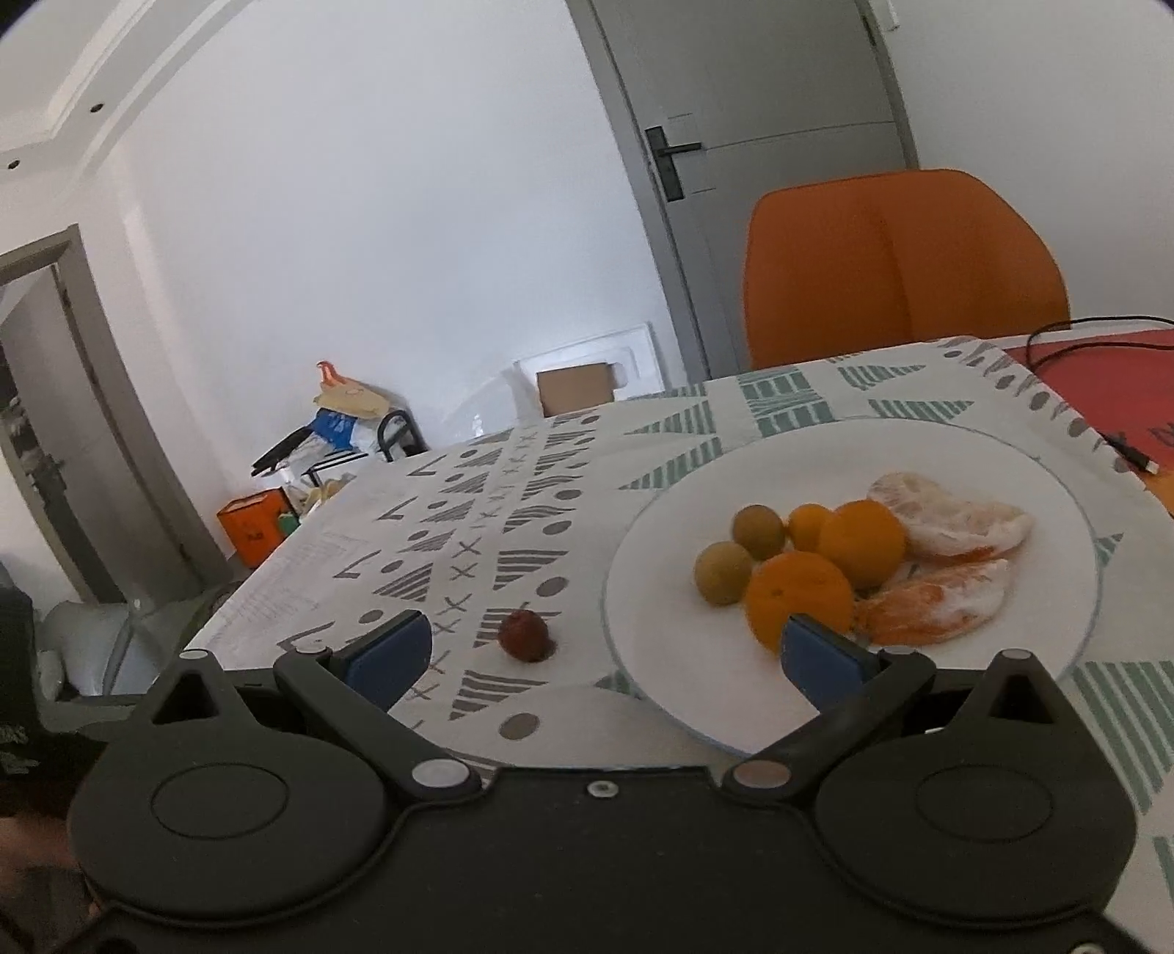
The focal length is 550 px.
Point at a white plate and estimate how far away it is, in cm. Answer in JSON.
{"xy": [695, 657], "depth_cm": 20.6}
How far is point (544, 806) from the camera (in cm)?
5.2
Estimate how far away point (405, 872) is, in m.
0.040
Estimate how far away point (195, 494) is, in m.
2.175
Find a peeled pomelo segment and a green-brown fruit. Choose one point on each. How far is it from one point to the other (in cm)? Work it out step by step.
Peeled pomelo segment: at (952, 528), depth ≈ 20.0 cm
Green-brown fruit: at (723, 568), depth ≈ 23.6 cm
Offset across the image ≈ 9.8 cm
Depth offset = 23.6 - 20.0 = 3.6 cm
Distance = √(offset across the image² + depth offset²) = √(9.8² + 3.6²) = 10.4 cm
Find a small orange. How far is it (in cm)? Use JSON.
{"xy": [797, 581], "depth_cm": 19.1}
